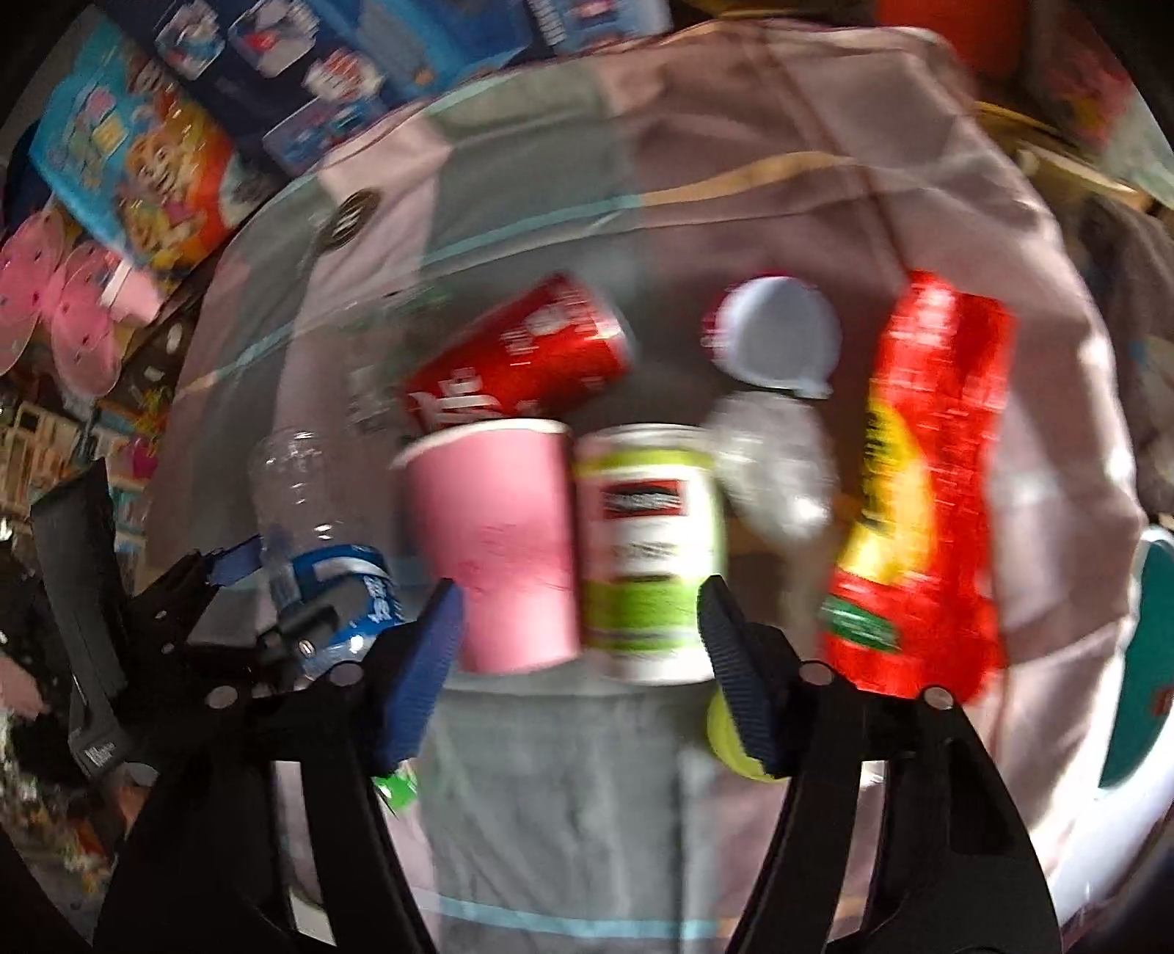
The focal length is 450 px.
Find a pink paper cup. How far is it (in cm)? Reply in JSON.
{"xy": [486, 492], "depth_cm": 15.0}
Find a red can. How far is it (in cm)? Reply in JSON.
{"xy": [548, 349], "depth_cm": 17.0}
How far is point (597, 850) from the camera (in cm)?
16.1
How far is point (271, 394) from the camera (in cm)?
30.4
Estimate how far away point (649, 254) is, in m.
0.23
